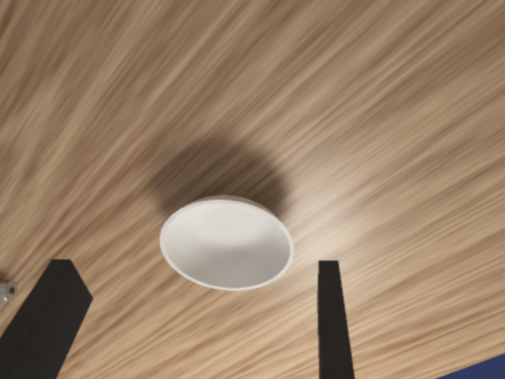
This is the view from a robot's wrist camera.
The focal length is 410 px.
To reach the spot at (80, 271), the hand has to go left.
